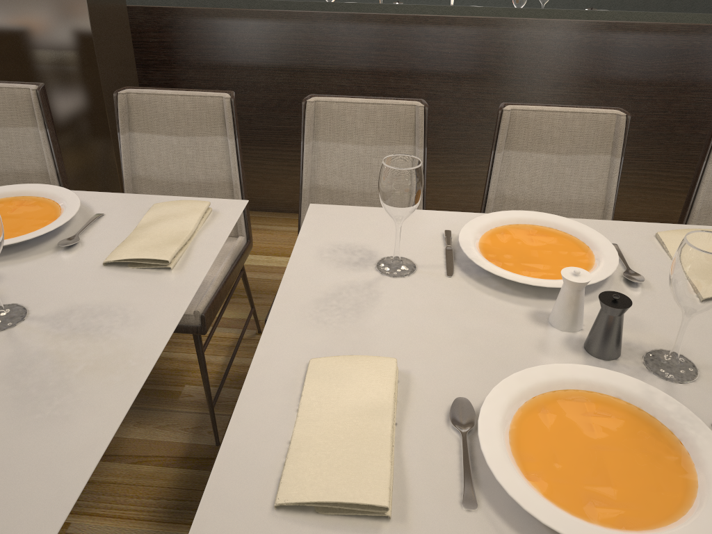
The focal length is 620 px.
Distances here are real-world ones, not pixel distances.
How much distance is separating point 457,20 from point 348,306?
1.89 m

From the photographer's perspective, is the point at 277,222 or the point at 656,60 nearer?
the point at 656,60

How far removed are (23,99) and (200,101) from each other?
548 mm

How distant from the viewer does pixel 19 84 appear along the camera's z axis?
1865mm

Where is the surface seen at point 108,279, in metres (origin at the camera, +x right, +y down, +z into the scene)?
(-0.48, 0.07, 1.19)

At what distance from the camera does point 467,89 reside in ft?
9.07

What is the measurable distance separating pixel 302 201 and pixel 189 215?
55cm

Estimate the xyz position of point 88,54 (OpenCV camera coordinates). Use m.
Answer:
(-0.98, -0.68, 2.25)

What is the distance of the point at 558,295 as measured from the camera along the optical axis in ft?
3.52

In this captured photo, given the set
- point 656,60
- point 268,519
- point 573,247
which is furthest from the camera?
point 656,60

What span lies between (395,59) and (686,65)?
1.24m

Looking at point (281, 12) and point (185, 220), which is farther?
point (281, 12)

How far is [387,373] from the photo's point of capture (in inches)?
36.8

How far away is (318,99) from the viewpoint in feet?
5.86

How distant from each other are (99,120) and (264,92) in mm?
780

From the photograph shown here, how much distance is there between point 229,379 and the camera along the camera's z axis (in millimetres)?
2059

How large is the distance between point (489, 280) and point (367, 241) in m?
0.28

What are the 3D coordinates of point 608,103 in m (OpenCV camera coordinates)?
(1.12, -0.61, 2.74)

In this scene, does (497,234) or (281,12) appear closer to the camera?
(497,234)

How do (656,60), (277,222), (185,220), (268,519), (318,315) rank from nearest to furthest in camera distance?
(268,519), (318,315), (185,220), (656,60), (277,222)

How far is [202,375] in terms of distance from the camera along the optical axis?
1690 mm

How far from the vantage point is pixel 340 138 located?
71.4 inches

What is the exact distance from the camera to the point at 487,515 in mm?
749
